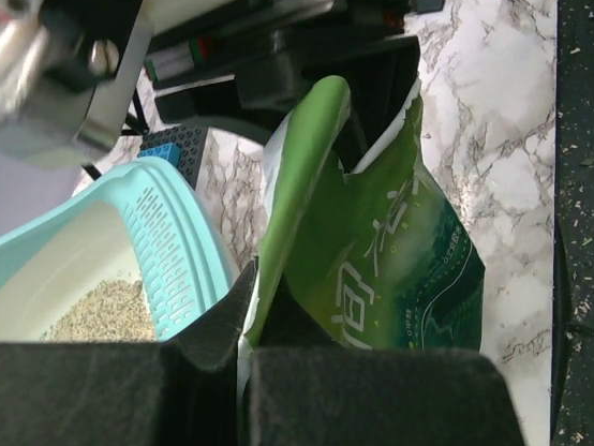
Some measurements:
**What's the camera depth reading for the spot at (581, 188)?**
34.0 cm

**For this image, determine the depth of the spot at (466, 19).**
45.2 cm

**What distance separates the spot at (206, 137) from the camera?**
58.8 cm

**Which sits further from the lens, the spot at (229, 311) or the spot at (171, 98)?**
the spot at (171, 98)

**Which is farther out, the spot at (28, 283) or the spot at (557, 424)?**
the spot at (28, 283)

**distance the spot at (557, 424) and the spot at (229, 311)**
29.6 cm

